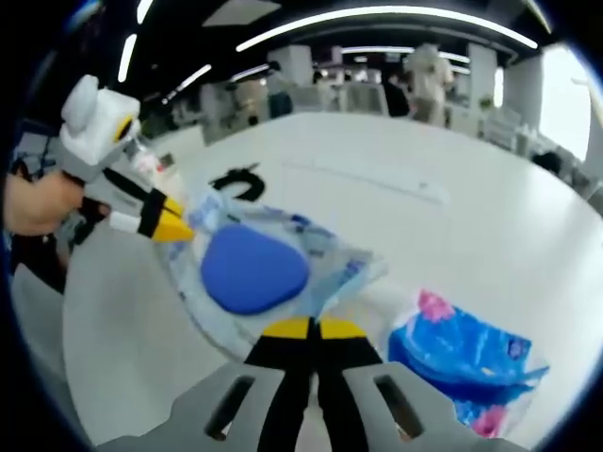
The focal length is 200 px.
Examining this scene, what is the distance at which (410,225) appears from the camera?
20.5cm

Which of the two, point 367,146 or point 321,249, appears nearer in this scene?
point 321,249

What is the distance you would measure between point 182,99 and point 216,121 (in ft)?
3.85

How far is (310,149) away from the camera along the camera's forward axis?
16.66 inches

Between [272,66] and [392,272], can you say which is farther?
[272,66]

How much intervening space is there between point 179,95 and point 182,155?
3.57 meters

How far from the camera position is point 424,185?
266 millimetres

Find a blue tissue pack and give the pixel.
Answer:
[466, 363]

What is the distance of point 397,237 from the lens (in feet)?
0.64

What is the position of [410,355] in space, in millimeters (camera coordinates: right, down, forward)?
(54, 70, 85)

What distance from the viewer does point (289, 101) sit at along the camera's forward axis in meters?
2.73

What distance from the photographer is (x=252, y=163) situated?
15.82 inches

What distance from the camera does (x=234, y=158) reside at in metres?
0.45

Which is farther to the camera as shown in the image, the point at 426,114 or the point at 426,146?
the point at 426,114

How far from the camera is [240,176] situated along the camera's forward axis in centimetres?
32.5

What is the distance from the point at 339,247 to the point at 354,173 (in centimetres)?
19.7

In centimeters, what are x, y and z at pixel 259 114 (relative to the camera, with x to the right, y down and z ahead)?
(-124.9, -274.0, 412.8)

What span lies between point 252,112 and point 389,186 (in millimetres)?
4979

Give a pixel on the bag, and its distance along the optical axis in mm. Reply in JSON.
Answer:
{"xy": [334, 254], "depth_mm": 147}
